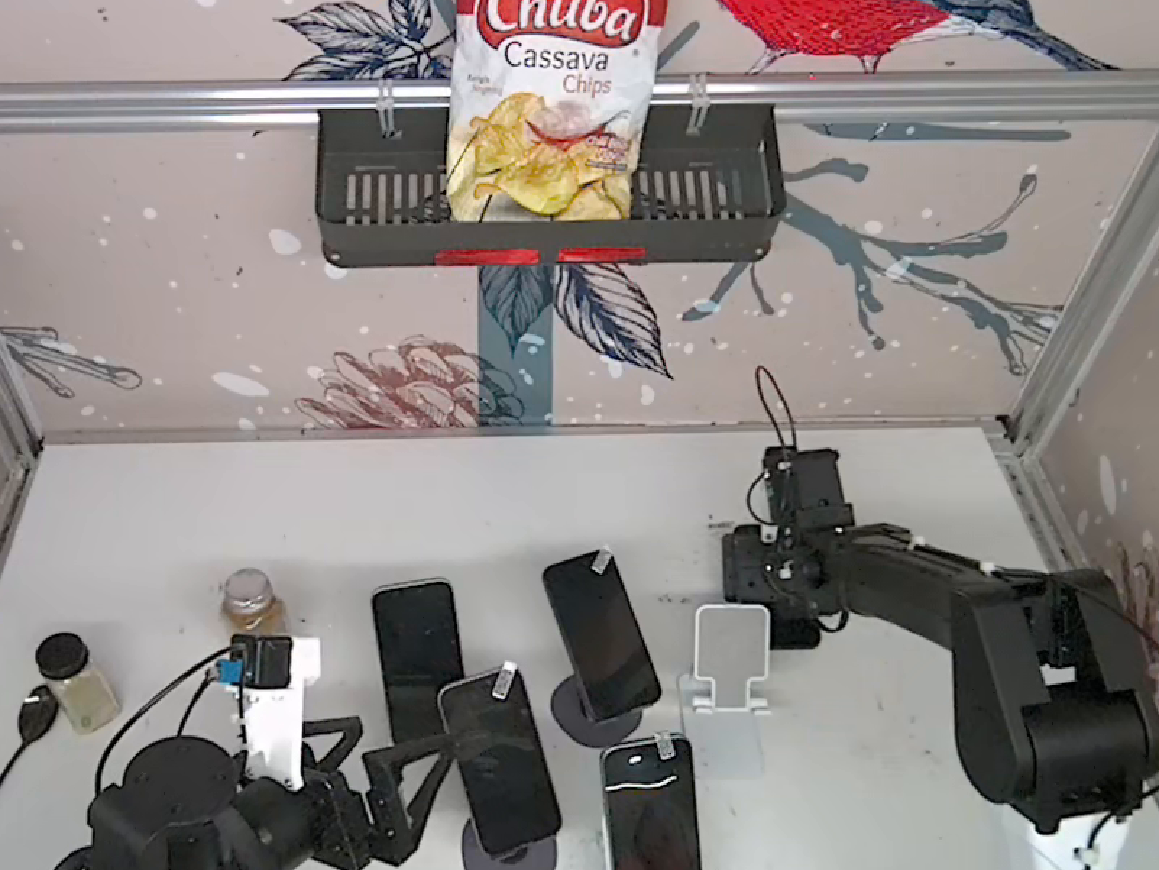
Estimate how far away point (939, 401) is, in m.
1.248
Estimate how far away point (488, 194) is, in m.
0.893
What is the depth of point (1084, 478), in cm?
117.4
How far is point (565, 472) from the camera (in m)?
1.260
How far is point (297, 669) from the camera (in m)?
0.634
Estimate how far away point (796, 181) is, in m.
1.047
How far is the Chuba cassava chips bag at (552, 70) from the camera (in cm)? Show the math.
Edge pixels: (451, 61), (653, 80)
Actual size ≈ 16.7 cm
Apparent size = √((653 - 451)² + (80 - 61)²) = 203 px
Focal length ≈ 1050 px
Depth = focal length · actual size / apparent size = 1050 · 16.7 / 203 = 86.4 cm
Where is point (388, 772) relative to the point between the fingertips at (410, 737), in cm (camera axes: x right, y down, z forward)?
-0.7, -0.1, -10.1
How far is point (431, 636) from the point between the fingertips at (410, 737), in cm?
19.0
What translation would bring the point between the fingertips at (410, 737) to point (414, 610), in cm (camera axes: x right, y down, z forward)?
-0.7, -7.1, 17.8
